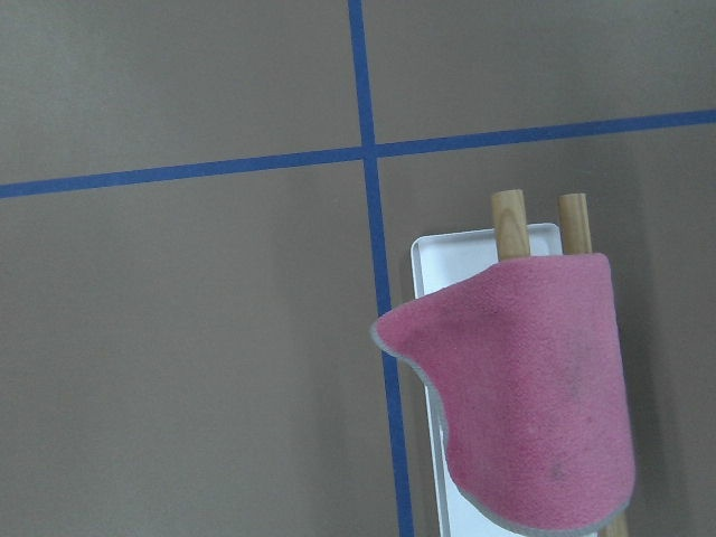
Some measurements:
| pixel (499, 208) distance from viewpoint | 9.4 in |
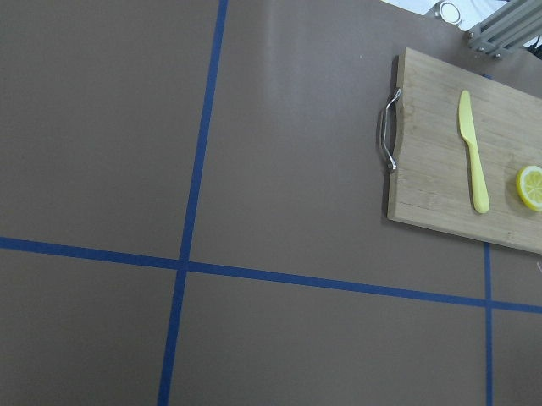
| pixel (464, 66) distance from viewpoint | 22.7 in |
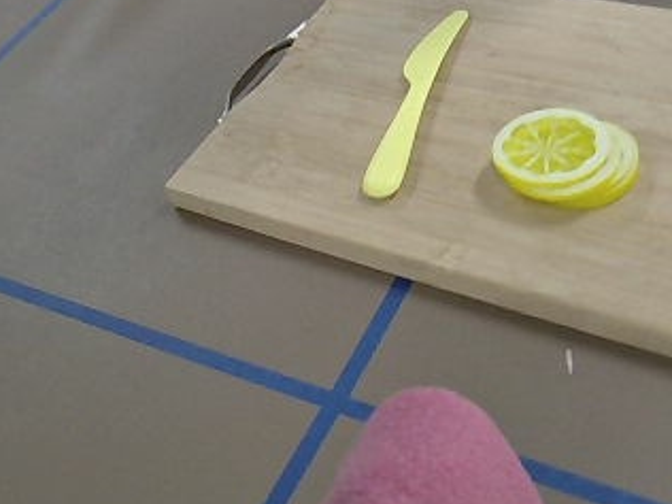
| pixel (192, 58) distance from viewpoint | 27.4 in |
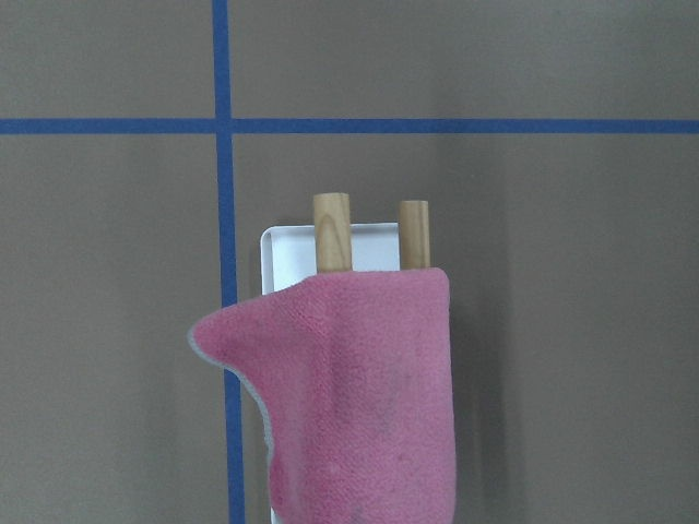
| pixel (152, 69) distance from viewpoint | 13.0 in |
